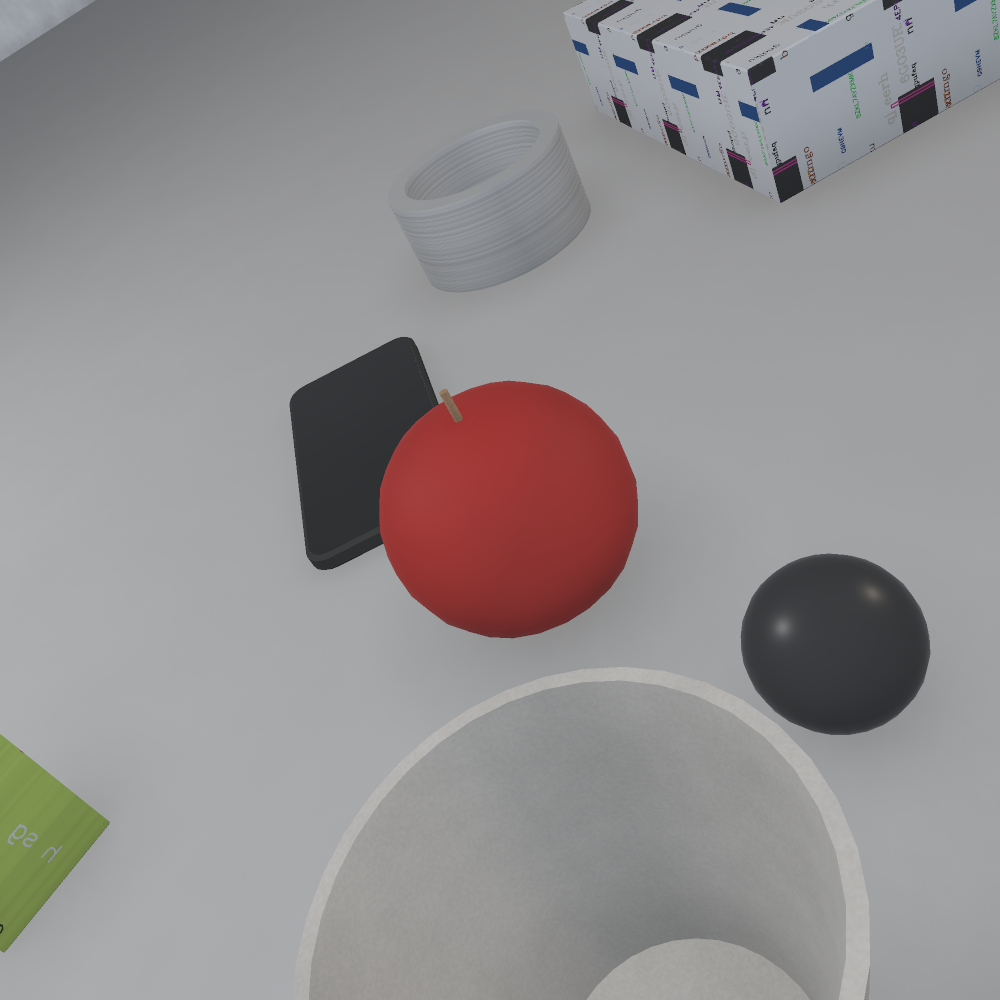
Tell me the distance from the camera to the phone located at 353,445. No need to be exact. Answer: approximately 419 millimetres
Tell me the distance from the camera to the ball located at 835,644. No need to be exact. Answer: approximately 213 millimetres
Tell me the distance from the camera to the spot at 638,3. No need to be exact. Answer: approximately 527 millimetres
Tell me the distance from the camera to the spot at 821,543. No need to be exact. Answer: approximately 286 millimetres
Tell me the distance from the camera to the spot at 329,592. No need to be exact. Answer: approximately 365 millimetres
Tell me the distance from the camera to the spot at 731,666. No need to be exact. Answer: approximately 267 millimetres
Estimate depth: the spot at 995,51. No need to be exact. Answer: approximately 430 millimetres
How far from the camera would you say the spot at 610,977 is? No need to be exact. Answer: approximately 215 millimetres
